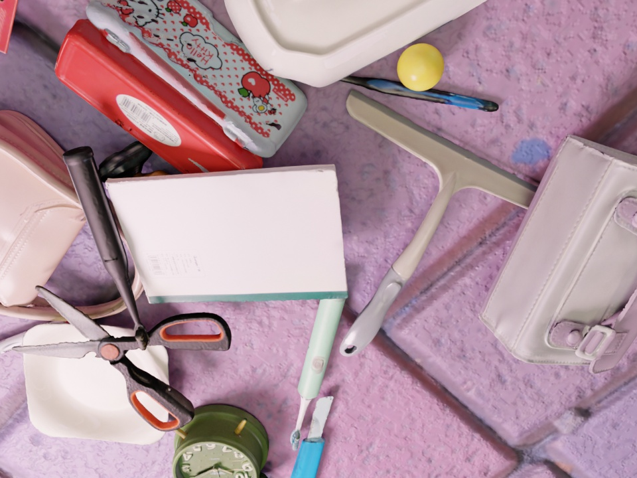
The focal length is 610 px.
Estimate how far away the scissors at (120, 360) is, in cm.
64.8
